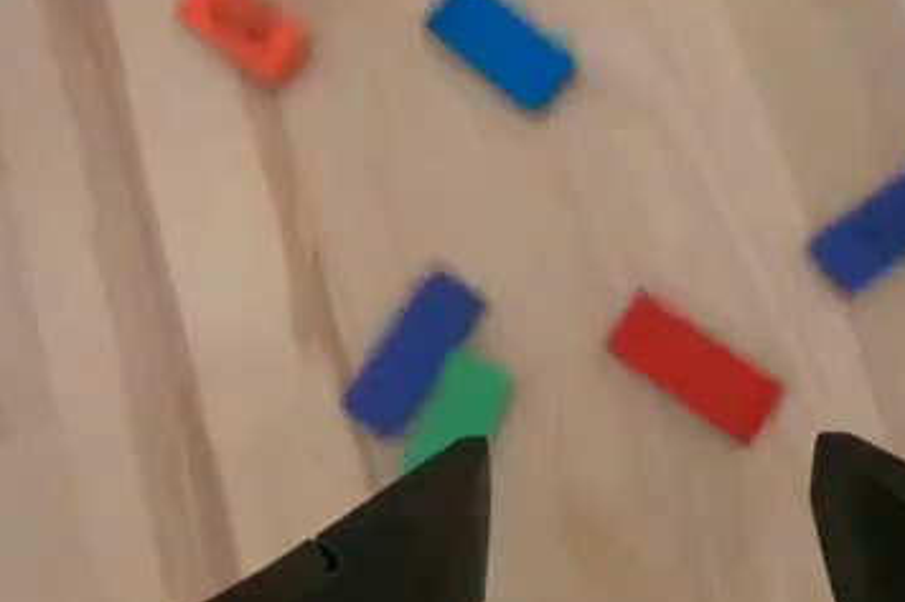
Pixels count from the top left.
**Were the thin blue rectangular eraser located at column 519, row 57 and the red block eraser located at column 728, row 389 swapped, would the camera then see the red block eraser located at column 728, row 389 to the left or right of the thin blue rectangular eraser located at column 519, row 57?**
Left

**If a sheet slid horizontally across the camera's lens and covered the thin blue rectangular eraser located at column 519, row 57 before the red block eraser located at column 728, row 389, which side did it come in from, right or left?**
Left

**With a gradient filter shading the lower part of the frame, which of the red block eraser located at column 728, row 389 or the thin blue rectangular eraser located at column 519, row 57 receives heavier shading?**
The red block eraser

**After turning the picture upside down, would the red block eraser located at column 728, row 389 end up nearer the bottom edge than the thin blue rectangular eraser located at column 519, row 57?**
No

